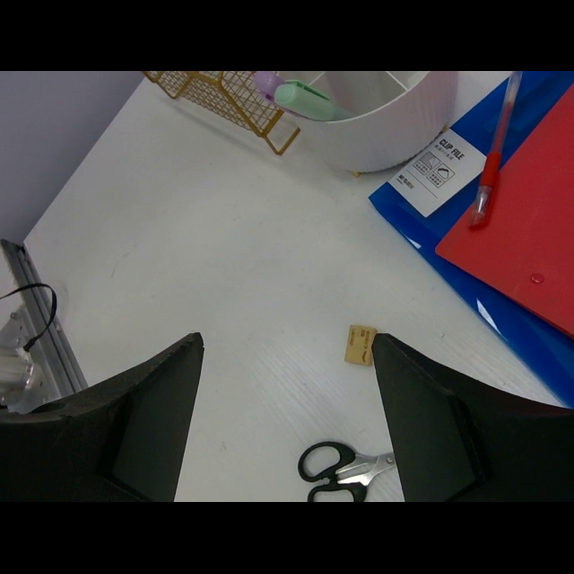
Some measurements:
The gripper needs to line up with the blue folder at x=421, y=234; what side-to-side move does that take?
The off-center distance of the blue folder at x=421, y=234 from the gripper centerline is 11.7 centimeters to the right.

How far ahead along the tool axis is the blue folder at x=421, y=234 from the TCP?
The blue folder at x=421, y=234 lies ahead of the gripper tips, along the gripper axis, by 15.6 centimeters.

